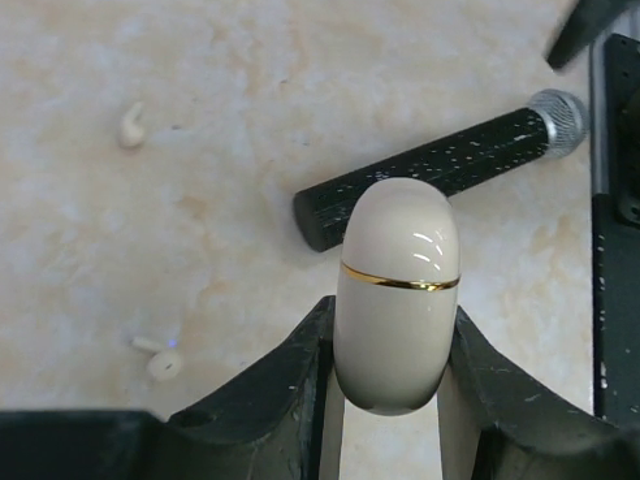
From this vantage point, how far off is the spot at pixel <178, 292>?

330 mm

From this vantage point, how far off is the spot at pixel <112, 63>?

385 mm

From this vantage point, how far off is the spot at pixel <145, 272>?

332 mm

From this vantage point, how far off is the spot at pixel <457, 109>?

425 mm

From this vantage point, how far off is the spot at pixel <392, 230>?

96 mm

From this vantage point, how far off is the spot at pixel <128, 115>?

363 mm

